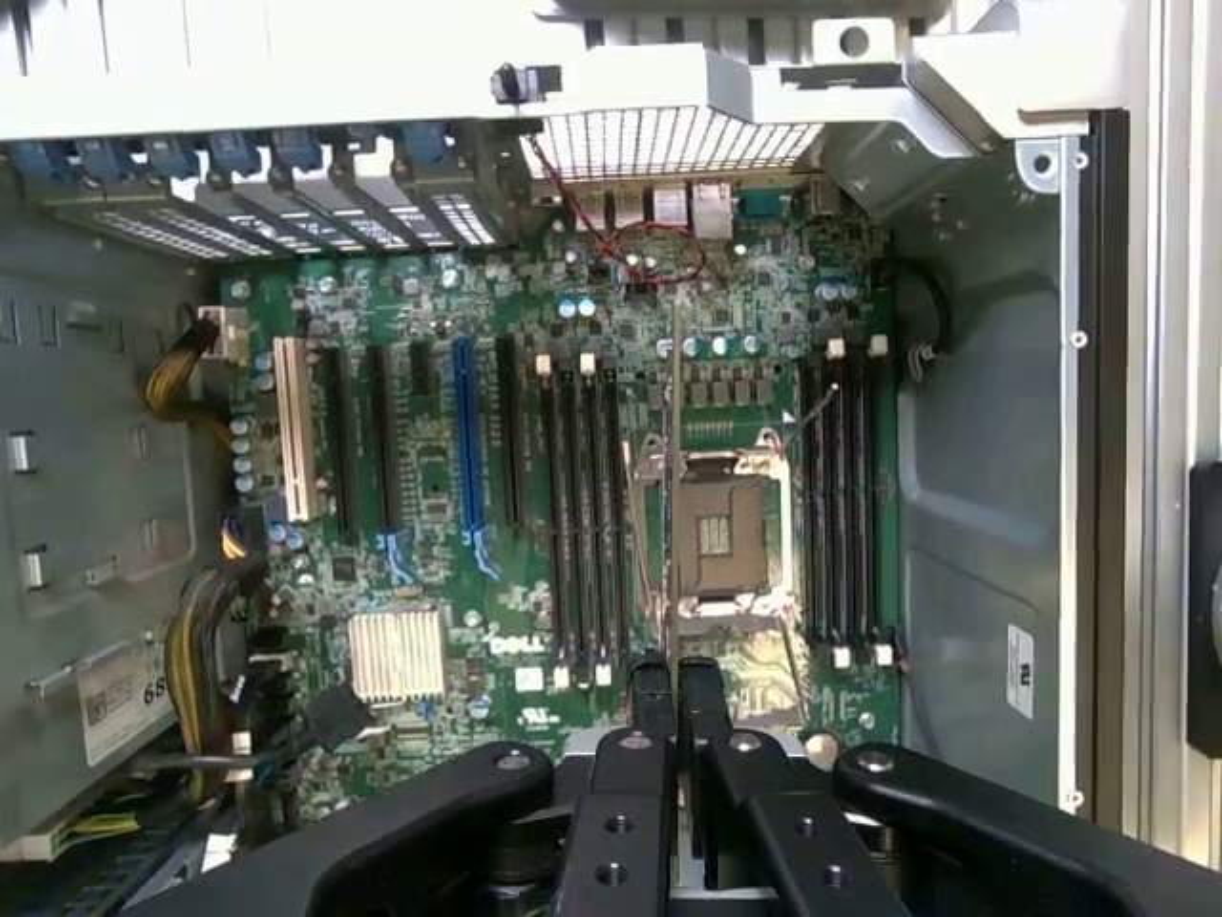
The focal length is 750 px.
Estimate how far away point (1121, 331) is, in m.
0.213
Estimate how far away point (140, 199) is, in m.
0.249
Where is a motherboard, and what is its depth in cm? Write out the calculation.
Position in the image: (461, 440)
Opposite edges: (263, 543), (893, 456)
Size in the image = √((893 - 263)² + (543 - 456)²) = 636 px
Actual size ≈ 30.9 cm
Depth = focal length · actual size / size in the image = 750 · 30.9 / 636 = 36.4 cm
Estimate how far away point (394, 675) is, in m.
0.367
